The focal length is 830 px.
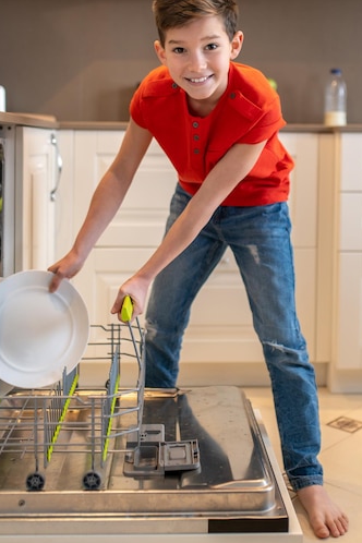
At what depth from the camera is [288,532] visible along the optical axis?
3.70 ft

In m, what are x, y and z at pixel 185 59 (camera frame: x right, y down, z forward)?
(0.01, -0.35, 1.37)

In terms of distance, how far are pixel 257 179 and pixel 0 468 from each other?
76 centimetres

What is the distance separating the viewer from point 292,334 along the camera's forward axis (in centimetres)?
164

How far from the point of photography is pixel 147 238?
8.04 feet

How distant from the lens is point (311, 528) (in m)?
1.58

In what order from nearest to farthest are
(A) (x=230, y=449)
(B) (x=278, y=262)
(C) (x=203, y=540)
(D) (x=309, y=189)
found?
1. (C) (x=203, y=540)
2. (A) (x=230, y=449)
3. (B) (x=278, y=262)
4. (D) (x=309, y=189)

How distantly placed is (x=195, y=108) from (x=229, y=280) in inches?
39.2

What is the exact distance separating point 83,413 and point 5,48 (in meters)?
1.79

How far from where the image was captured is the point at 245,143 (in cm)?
148

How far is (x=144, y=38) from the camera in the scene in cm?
292

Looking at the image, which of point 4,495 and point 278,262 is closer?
point 4,495

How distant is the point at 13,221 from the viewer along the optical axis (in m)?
1.91

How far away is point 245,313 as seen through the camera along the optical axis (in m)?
2.49

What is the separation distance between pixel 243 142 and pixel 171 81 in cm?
19

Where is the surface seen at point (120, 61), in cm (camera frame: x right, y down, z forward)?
(-21, -74, 293)

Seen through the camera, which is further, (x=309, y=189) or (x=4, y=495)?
(x=309, y=189)

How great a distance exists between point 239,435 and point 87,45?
6.23 ft

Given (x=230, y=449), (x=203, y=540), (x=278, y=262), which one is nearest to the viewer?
(x=203, y=540)

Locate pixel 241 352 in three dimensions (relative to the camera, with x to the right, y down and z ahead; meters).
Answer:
(0.18, 0.24, 2.51)

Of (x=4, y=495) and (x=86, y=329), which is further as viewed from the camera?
(x=86, y=329)

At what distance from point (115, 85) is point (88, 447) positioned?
1854mm

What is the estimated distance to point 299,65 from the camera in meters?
2.95
